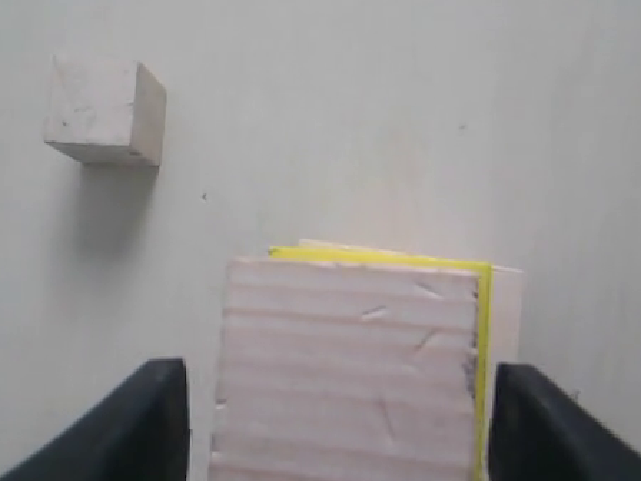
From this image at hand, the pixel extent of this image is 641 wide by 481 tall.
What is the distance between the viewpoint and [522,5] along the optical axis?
0.33 meters

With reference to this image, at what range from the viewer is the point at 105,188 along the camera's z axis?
0.34 meters

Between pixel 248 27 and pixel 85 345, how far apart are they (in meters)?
0.17

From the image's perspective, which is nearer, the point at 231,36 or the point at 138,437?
the point at 138,437

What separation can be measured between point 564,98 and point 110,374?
24.7cm

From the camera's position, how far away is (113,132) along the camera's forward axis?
0.30 metres

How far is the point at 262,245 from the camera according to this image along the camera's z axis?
1.090ft

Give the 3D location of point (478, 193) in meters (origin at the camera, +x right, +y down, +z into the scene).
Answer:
(0.074, -0.022, 0.325)

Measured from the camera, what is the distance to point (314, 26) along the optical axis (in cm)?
34.3

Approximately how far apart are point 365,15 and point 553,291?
0.16 m

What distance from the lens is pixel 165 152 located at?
1.126 feet

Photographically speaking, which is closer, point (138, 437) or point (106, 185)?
point (138, 437)

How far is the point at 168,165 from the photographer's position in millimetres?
342

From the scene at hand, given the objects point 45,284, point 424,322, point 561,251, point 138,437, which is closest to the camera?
point 138,437

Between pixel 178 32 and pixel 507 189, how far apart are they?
7.01 inches

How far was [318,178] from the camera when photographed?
334 mm

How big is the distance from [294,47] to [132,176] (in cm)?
10.0

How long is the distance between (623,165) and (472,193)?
0.226 feet

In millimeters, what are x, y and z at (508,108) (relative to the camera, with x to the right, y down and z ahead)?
(89, -62, 329)

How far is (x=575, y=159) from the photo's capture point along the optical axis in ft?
1.06

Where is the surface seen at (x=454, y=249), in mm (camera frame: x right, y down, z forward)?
(62, 4, 323)

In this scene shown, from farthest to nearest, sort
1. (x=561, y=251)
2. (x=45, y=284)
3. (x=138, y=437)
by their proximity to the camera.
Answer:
(x=45, y=284), (x=561, y=251), (x=138, y=437)
